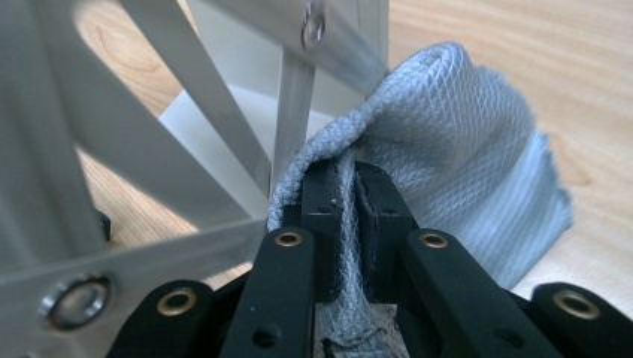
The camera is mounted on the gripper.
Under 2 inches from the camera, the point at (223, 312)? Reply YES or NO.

NO

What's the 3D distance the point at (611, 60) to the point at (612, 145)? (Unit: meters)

Estimated: 0.053 meters.

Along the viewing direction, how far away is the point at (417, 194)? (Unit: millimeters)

Its depth is about 112 millimeters.

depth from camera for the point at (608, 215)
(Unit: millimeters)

129 millimeters.

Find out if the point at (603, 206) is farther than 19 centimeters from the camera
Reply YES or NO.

NO

